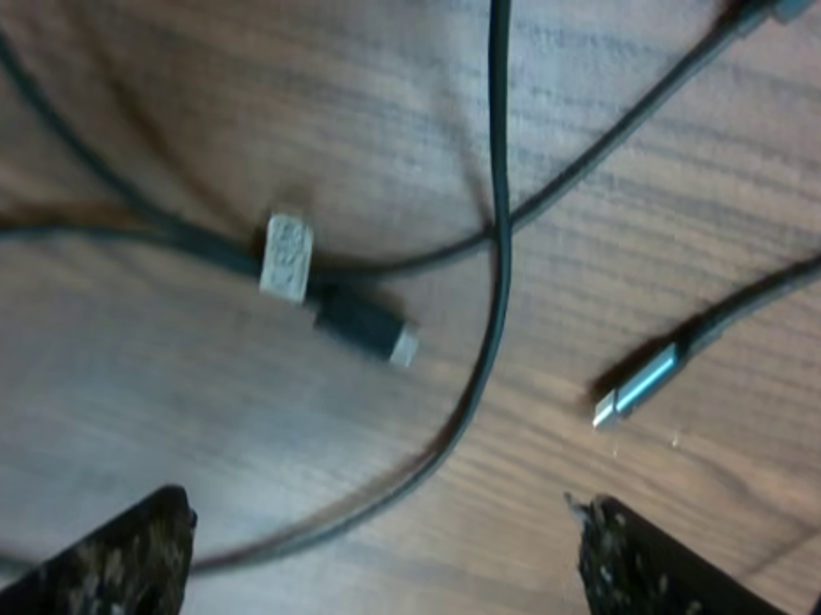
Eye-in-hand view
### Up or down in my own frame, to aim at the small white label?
up

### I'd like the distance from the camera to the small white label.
13.2 centimetres

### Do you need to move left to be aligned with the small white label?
yes

